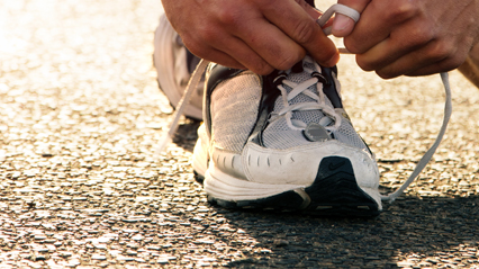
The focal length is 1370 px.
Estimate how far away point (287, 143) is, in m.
1.021
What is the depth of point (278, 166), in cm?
100.7
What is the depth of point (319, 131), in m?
1.033
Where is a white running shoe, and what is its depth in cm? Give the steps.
Location: (283, 145)
Edge pixels: (202, 107), (378, 188)
Apparent size = √((378 − 202)² + (188 − 107)²) = 194 px
Real size ≈ 14.5 cm
Depth = focal length × real size / apparent size = 1370 × 14.5 / 194 = 102.4 cm
